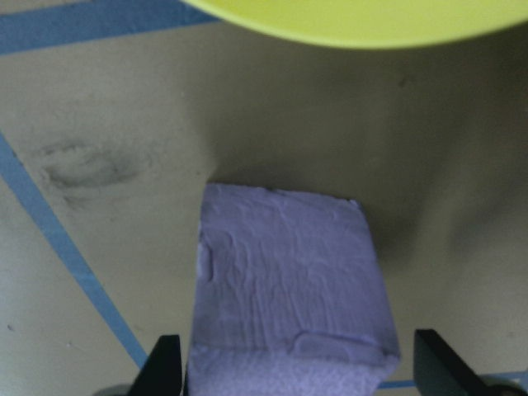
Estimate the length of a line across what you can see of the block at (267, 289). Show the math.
Real size: about 5.6 cm
Opposite edges: (195, 289), (384, 289)
Size in the image = 384 - 195 = 189 px
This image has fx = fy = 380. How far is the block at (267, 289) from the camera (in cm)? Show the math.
Distance from the camera = focal length * real size / size in the image = 380 * 5.6 / 189 = 11.3 cm
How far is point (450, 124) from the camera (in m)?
0.125
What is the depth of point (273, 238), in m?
0.123
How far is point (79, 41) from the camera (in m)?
0.107
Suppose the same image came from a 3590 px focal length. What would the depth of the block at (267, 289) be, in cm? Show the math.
Distance from the camera = focal length * real size / size in the image = 3590 * 5.6 / 189 = 106.4 cm
